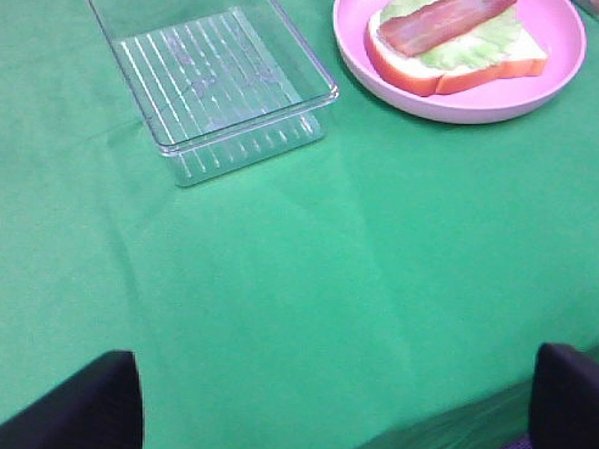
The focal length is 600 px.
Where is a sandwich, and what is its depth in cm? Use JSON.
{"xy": [449, 33], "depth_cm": 49.5}
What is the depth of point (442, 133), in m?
0.474
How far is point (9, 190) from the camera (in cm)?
42.4
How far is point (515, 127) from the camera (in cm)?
48.2
